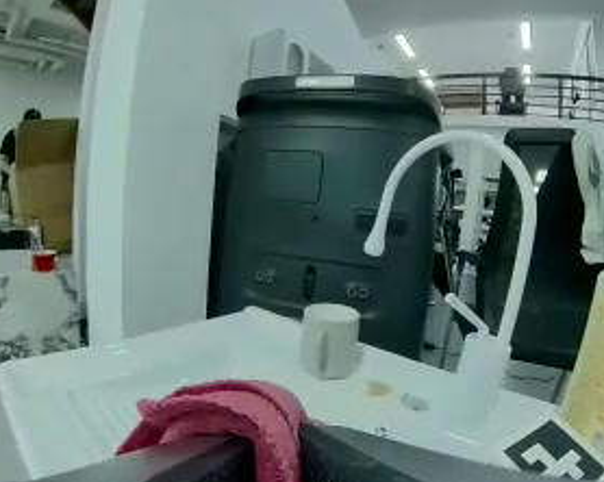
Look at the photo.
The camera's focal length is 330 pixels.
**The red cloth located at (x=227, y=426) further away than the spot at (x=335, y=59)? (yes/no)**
no

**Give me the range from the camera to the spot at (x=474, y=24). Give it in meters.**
about 4.293 meters

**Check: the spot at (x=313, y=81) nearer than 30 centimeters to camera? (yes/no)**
no

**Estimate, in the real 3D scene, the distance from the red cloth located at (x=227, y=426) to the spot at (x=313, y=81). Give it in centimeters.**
about 75.2 centimeters

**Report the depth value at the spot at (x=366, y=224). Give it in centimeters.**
about 76.2 centimeters

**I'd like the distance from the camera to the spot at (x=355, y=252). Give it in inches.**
about 30.4 inches

